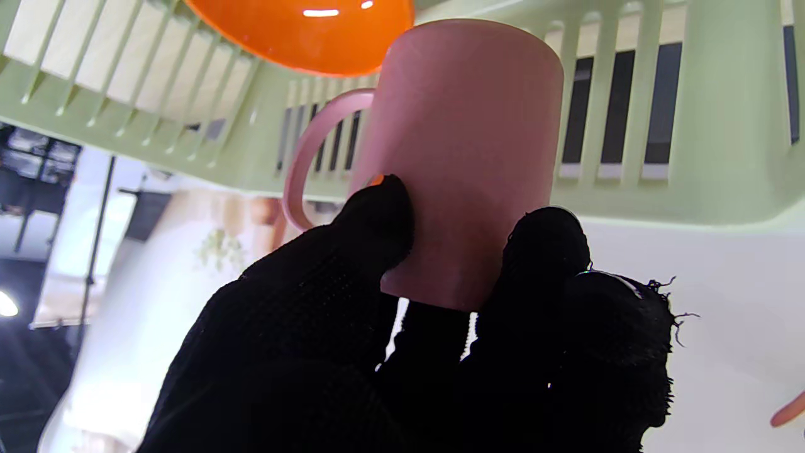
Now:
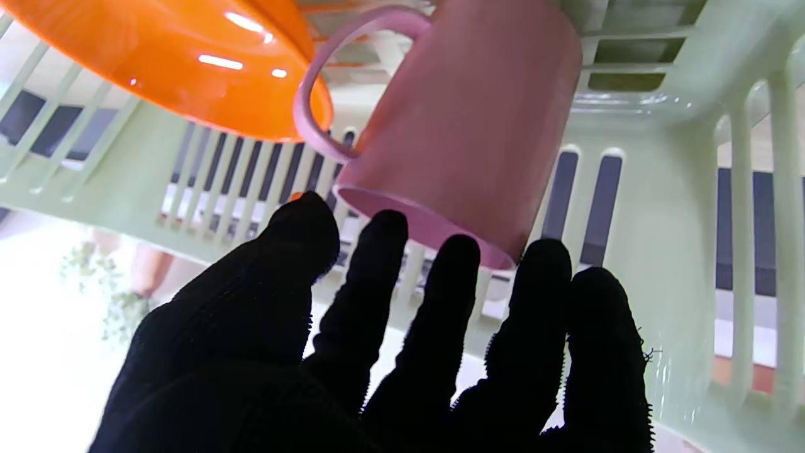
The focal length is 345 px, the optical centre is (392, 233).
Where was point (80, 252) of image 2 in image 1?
[215, 237]
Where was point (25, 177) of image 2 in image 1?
[183, 146]
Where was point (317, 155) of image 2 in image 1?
hidden
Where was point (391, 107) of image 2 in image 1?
moved
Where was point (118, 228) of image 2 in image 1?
[246, 187]
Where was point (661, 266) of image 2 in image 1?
[742, 76]
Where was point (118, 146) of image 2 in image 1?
[241, 118]
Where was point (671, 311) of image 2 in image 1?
[755, 113]
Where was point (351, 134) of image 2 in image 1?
hidden
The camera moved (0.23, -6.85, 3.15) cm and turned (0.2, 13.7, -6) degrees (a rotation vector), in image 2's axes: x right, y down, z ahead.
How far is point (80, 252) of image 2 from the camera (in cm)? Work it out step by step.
Match in image 1: (215, 237)
Lens distortion: small
Without the rotation = (215, 237) rotated by (-0.2, -13.7, 6) degrees = (94, 212)
Parallax in y = 212 - 252 = -40 px
Pixels from centre = 212 - 233 = -21 px
Depth = (focal length × move down - pixels from centre × move ahead) / parallax = (345 × (-6.85) - (-21) × 3.15) / (-40) = (-2363.25 - (-66.15)) / (-40) = -2297.1 / (-40) = 57.4 cm
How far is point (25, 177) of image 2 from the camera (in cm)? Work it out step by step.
Match in image 1: (183, 146)
Lens distortion: small
Without the rotation = (183, 146) rotated by (-0.2, -13.7, 6) degrees = (62, 99)
Parallax in y = 99 - 177 = -78 px
Pixels from centre = 99 - 233 = -134 px
Depth = (focal length × move down - pixels from centre × move ahead) / parallax = (345 × (-6.85) - (-134) × 3.15) / (-78) = (-2363.25 - (-422.1)) / (-78) = -1941.15 / (-78) = 24.9 cm
